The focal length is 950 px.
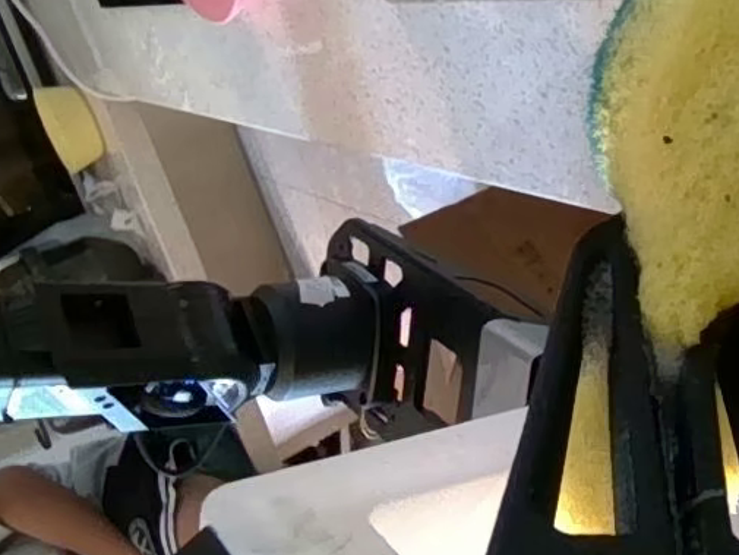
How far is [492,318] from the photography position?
2.024 ft

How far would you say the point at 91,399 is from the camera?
583 millimetres

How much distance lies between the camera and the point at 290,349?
0.677 metres

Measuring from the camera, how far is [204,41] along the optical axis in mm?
823

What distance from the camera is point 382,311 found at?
0.705 metres

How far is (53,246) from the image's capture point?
4.881 ft

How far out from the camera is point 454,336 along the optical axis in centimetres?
65.2

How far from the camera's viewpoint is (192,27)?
2.748ft

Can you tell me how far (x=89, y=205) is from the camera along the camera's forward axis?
152.6 cm
